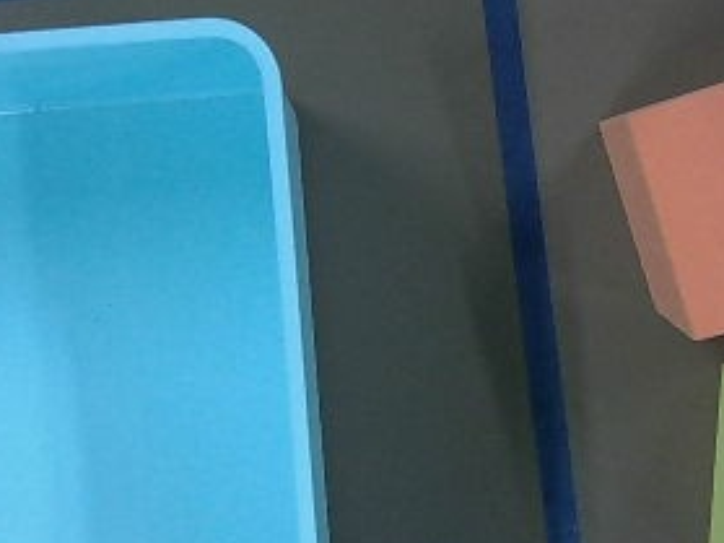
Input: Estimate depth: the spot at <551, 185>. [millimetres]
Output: 366 mm
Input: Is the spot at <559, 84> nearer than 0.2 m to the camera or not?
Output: no
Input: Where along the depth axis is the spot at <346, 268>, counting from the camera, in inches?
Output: 14.7 in
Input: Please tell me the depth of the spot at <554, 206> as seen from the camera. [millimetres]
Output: 366 mm
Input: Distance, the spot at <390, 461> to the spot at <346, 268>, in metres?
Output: 0.061 m
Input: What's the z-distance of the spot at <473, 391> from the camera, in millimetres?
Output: 374 mm
